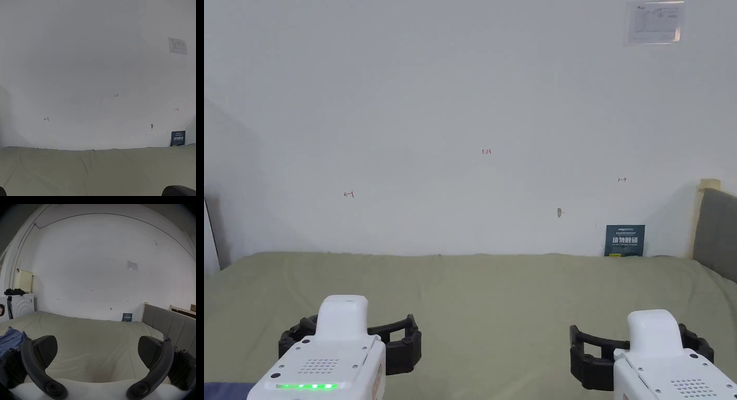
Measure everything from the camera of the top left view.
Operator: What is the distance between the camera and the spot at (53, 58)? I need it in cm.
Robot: Somewhere near 119.9 cm.
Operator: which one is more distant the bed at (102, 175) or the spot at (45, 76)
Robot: The spot at (45, 76) is deeper.
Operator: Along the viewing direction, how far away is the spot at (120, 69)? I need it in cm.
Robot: Maybe 119.9 cm.
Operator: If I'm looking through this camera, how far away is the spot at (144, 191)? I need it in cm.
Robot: Somewhere near 51.2 cm.
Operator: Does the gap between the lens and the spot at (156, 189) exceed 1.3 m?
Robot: no
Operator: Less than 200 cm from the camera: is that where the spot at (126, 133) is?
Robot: yes
